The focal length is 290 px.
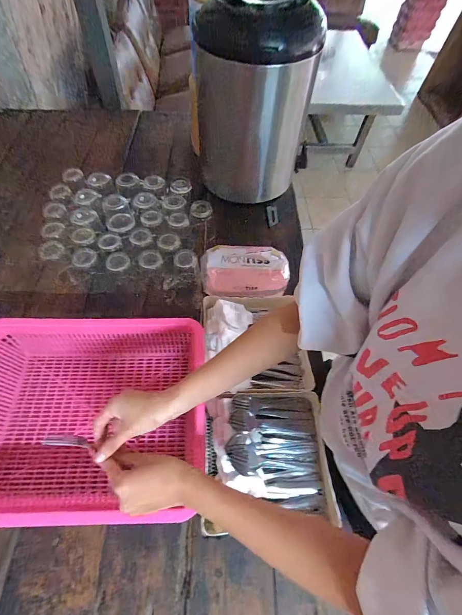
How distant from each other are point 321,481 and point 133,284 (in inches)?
22.43

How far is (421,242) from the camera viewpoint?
230mm

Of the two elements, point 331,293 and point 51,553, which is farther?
point 51,553

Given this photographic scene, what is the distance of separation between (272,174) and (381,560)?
750mm

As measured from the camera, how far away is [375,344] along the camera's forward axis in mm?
275

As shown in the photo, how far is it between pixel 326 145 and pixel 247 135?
1.797m

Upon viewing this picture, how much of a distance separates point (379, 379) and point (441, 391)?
2.94 inches

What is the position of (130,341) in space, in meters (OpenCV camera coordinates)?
(-0.200, 0.067, 0.566)

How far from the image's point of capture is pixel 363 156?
7.883 ft

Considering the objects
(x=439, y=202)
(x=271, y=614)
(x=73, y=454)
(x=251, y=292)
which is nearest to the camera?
(x=439, y=202)

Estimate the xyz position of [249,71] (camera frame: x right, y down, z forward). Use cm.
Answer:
(3.0, -41.4, 52.9)

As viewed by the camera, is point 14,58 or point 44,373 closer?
point 44,373

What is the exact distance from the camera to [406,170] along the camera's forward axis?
0.234m

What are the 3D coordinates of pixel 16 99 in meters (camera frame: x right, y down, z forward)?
(-0.881, -0.850, 1.191)

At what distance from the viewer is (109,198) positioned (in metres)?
0.756

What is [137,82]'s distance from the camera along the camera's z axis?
1889 millimetres

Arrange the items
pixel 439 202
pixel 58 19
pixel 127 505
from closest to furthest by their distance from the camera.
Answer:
pixel 439 202
pixel 127 505
pixel 58 19

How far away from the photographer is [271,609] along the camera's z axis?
42.1cm

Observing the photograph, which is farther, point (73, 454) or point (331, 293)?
point (73, 454)

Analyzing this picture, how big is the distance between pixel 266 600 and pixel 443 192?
1.874 ft

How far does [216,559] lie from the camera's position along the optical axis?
455 mm

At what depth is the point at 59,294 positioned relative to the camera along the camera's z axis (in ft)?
2.290

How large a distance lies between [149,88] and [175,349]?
2.184 meters
